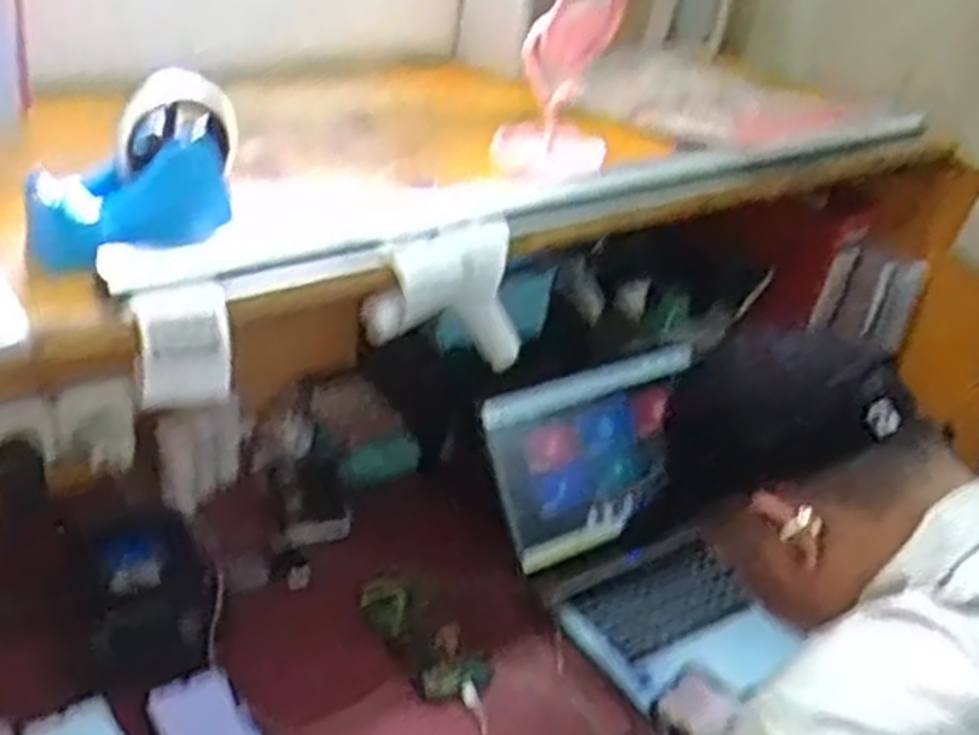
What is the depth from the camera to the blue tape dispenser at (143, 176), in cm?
70.7
